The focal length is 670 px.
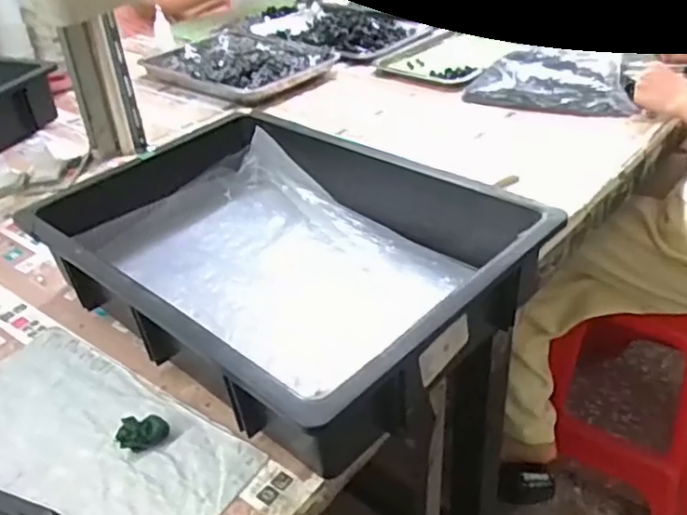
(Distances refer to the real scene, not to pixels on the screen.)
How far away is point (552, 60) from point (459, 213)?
1.659 feet

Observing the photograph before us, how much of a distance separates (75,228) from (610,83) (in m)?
0.797

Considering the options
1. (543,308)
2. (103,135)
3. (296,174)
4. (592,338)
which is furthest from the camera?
(592,338)

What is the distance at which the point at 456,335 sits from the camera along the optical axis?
0.532 m

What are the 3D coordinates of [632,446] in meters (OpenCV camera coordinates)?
(0.583, 0.382, 1.352)

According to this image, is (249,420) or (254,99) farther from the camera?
(254,99)

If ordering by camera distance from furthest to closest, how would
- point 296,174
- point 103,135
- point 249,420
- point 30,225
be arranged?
point 103,135 > point 296,174 > point 30,225 > point 249,420

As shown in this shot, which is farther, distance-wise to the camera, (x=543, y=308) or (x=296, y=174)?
(x=543, y=308)

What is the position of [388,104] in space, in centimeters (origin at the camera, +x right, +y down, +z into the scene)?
(7.5, -25.3, 110.7)

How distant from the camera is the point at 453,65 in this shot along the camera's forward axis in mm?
1245

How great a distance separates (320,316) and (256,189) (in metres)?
0.264

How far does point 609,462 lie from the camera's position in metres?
1.348

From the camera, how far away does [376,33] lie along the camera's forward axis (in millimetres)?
1392

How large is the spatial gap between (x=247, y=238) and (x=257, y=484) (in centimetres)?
32.6

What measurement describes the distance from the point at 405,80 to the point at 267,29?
0.473m

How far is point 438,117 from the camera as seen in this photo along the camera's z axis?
3.425 ft

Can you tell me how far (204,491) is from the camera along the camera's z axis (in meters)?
0.487

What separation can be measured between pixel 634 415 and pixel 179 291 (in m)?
1.142

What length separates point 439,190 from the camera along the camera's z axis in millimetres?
725

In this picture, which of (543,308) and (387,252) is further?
(543,308)

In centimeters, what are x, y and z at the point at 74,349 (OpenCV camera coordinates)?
(-25.5, 8.7, 63.4)

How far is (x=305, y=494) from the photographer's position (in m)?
0.484

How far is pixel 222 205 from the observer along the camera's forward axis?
2.652ft
